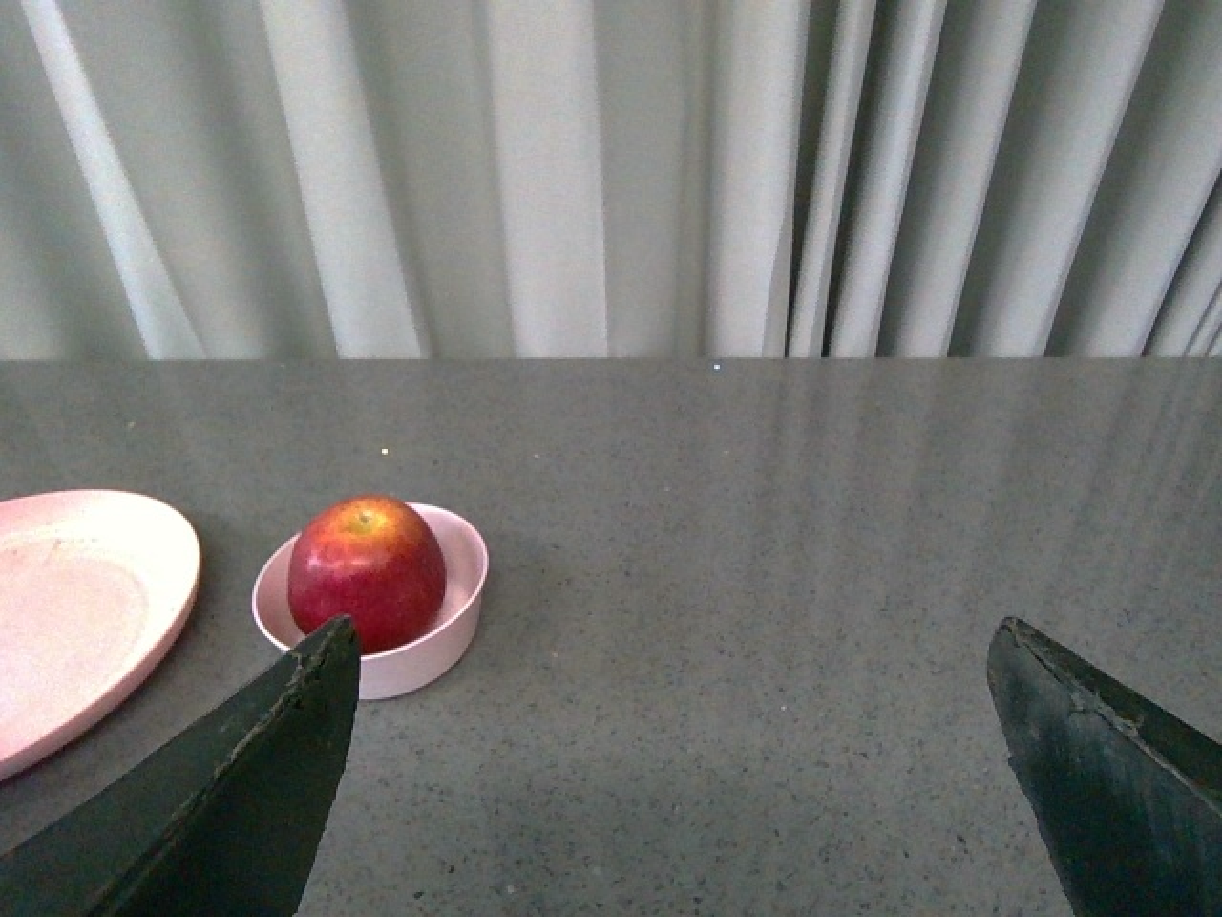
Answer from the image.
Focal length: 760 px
**Question:** Should a rope on the bowl located at <401, 669> be pulled leftwards to centre it in the frame?
**Answer:** No

**Question:** With pixel x increasing to the right, is the image centre's x minus the apple's x-coordinate positive or negative?
**Answer:** Positive

